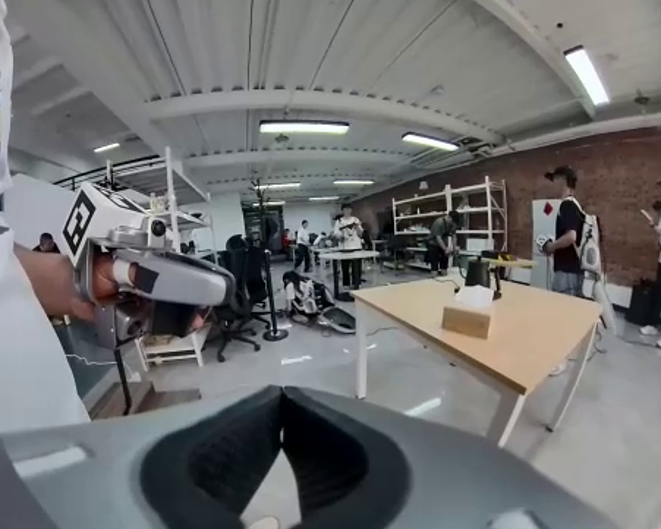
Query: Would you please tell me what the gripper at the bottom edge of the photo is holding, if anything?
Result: The gripper doesn't appear to be holding anything.
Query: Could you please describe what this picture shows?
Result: It shows a large indoor workspace with a light wooden table, white shelving, a brick wall and several people standing around, seen from just behind a gripper.
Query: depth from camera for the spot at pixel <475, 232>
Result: Approximately 4.2 meters
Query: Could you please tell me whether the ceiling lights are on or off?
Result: The ceiling lights are on.
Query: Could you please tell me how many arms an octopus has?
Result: Eight arms.
